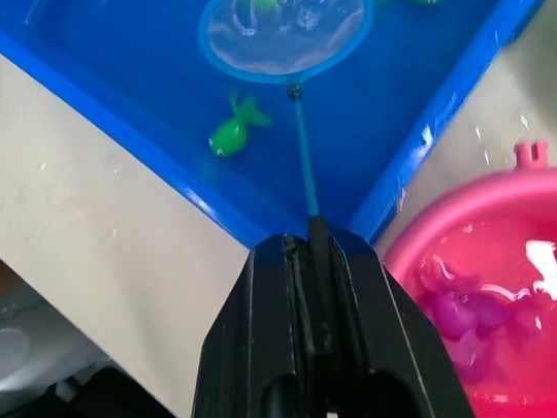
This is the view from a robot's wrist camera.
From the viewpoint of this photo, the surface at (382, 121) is 20.1 centimeters away.
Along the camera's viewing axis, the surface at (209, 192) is 15.7 centimeters out.
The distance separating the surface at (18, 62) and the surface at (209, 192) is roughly 11.6 centimeters.
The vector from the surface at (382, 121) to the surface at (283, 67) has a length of 6.1 centimeters.
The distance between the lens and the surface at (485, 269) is 18.6 centimeters.
